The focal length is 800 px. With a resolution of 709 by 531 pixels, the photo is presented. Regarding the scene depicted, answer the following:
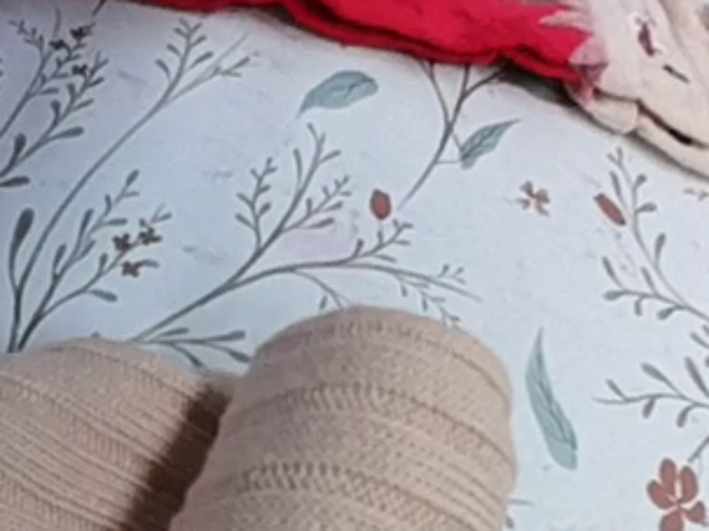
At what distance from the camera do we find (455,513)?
94mm

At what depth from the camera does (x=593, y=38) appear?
21.7cm

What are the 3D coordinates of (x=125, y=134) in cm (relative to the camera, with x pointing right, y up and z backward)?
(-4.9, 2.9, -16.6)

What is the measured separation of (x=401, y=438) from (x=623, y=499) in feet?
0.292

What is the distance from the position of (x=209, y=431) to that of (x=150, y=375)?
1.2 cm

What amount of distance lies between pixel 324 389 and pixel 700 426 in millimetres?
123

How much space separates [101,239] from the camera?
149mm

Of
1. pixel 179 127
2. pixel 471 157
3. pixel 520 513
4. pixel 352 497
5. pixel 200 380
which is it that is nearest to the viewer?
pixel 352 497

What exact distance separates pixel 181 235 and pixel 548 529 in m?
0.094

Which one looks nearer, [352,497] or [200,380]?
[352,497]

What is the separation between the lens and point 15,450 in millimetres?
99

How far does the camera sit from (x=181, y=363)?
0.141m

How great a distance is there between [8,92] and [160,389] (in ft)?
0.288

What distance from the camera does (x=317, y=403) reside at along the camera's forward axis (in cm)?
9.8

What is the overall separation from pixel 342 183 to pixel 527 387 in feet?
0.198

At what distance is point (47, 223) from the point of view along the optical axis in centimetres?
14.7

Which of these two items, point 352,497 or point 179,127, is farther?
point 179,127

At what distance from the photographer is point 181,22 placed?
0.192 m

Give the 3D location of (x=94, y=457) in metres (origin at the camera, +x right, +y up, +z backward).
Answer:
(-0.036, -0.026, -0.103)

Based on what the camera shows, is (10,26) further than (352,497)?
Yes

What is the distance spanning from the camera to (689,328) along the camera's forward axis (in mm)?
197

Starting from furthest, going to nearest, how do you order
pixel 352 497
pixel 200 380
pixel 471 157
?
pixel 471 157 → pixel 200 380 → pixel 352 497

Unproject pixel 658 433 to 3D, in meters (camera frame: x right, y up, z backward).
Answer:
(0.071, -0.037, -0.174)
